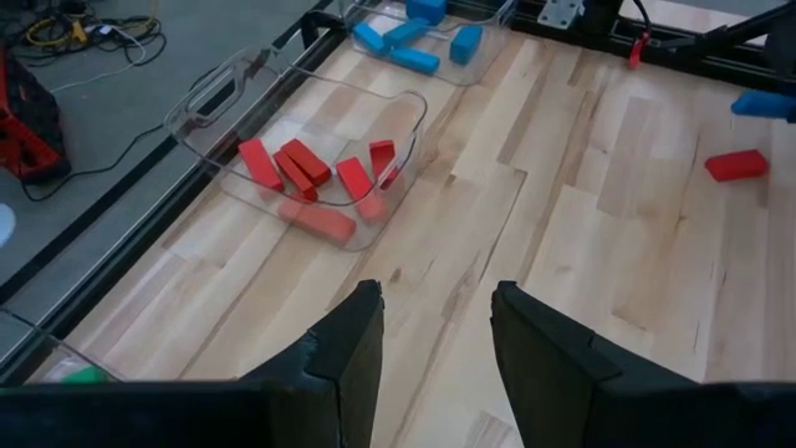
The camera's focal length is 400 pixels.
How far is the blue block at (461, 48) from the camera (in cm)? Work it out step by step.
True size ≈ 6.2 cm
Edges: (455, 62), (474, 25)
Size in the image = √((474 - 455)² + (62 - 25)²) = 42 px
Distance = focal length · true size / size in the image = 400 · 6.2 / 42 = 59.0 cm
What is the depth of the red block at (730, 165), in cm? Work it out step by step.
True size ≈ 6.7 cm
Edges: (708, 169), (766, 161)
Size in the image = √((766 - 708)² + (169 - 161)²) = 59 px
Distance = focal length · true size / size in the image = 400 · 6.7 / 59 = 45.4 cm
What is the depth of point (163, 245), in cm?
46.8
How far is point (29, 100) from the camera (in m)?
1.62
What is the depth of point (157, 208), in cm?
47.8
